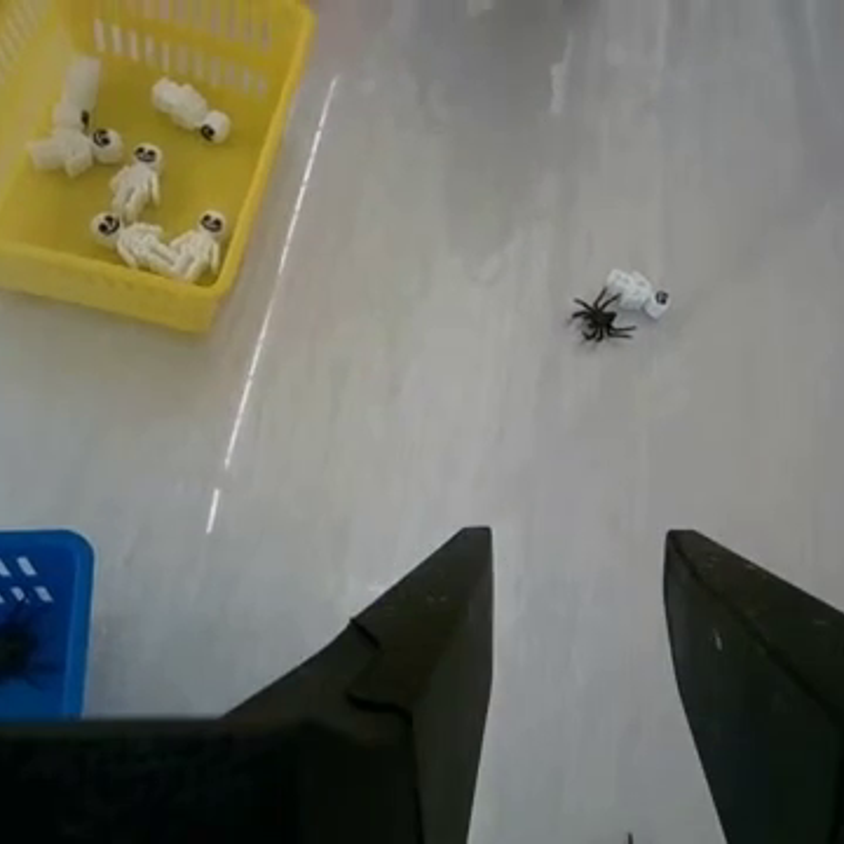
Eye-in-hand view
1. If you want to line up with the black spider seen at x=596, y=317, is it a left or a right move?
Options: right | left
right
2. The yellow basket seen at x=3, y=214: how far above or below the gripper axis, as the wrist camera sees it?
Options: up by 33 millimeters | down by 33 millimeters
up by 33 millimeters
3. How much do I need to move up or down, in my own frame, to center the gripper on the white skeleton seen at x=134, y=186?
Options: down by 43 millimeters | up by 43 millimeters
up by 43 millimeters
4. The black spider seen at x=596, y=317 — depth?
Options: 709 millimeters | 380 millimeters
380 millimeters
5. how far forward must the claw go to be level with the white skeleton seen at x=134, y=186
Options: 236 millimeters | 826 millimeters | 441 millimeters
236 millimeters
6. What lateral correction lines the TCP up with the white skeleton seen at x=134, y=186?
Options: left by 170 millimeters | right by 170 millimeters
left by 170 millimeters
